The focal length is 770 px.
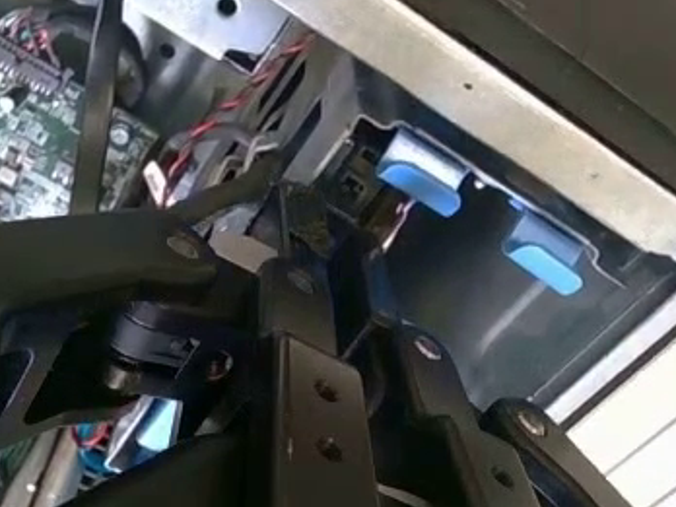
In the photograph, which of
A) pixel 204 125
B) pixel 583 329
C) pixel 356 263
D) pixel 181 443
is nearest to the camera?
pixel 181 443

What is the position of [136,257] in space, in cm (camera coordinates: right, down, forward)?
(-2.6, 0.1, 10.0)

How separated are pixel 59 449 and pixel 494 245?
0.588ft

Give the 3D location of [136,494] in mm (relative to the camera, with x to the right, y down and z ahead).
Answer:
(-20, 23, 73)

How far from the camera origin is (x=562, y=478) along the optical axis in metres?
0.108

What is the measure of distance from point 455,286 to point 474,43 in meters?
0.113

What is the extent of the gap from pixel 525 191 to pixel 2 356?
96mm

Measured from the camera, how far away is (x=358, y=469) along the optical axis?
8.1 cm

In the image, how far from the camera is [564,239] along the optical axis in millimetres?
152

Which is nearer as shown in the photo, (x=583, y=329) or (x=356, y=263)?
(x=356, y=263)

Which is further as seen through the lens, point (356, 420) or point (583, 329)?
point (583, 329)

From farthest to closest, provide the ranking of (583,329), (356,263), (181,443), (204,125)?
(204,125) → (583,329) → (356,263) → (181,443)

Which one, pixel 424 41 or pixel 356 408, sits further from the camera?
pixel 424 41

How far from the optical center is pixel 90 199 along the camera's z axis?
0.189 meters

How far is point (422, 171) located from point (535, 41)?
0.032 meters

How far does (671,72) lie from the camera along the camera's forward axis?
0.121 meters

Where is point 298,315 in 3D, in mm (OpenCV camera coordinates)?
(-6, 9, 108)

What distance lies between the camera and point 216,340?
0.354 feet

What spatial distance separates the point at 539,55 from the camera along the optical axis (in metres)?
0.120

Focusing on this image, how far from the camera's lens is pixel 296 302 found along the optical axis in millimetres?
111

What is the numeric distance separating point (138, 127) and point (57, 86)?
3.2 cm

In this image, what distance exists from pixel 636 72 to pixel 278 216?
0.204 ft

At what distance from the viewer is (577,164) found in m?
0.130
